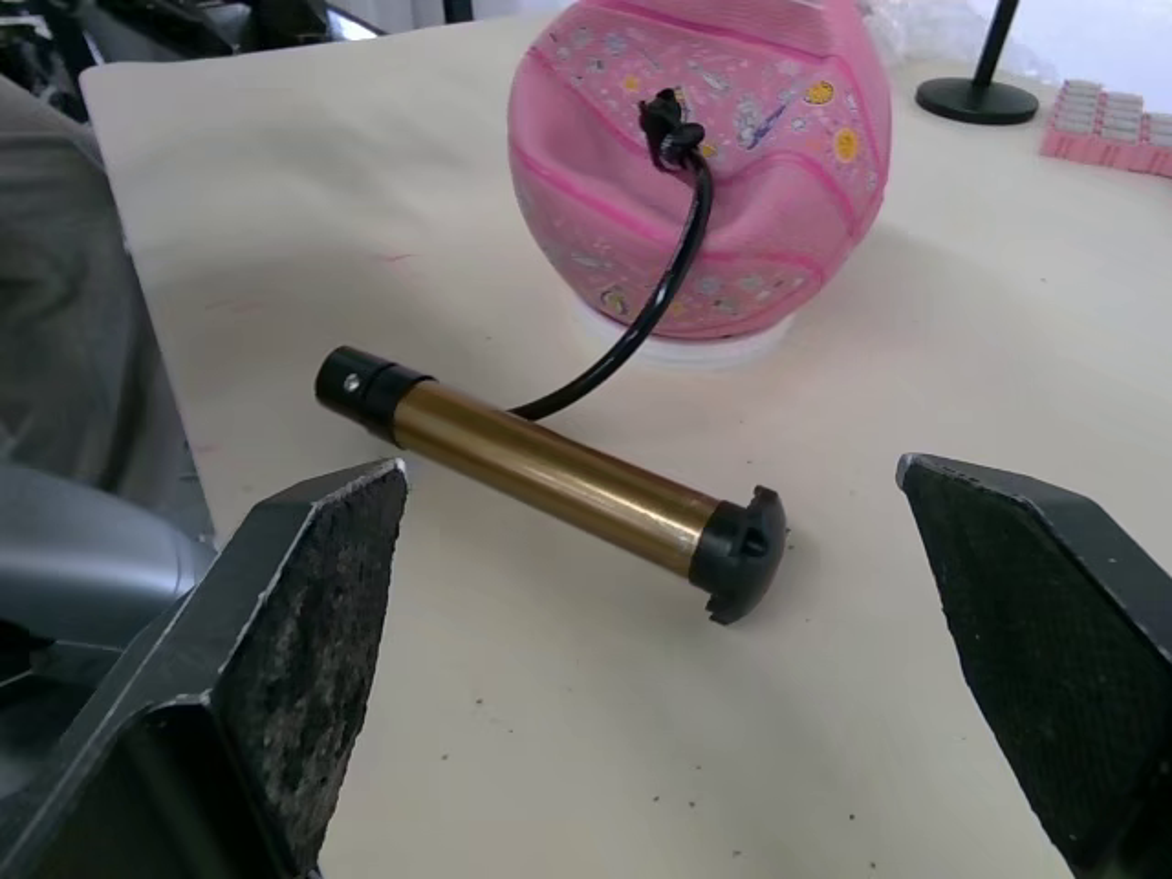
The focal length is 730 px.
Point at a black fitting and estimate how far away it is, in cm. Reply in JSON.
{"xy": [742, 541], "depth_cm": 22.0}
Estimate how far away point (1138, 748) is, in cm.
6.0
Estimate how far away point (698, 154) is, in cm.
28.4
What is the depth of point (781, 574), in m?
0.256
